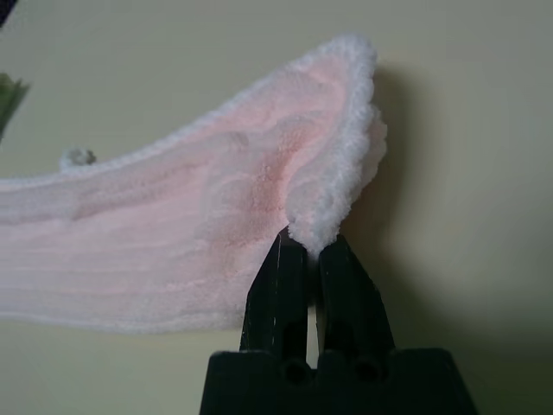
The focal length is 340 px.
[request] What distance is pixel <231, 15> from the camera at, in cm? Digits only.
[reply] 25.7
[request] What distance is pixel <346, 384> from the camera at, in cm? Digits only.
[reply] 6.1
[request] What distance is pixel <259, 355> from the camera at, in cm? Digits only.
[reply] 6.7
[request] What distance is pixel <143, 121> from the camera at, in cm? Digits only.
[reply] 25.2
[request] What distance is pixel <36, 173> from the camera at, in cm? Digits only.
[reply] 30.9
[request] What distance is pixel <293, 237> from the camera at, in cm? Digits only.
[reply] 11.3
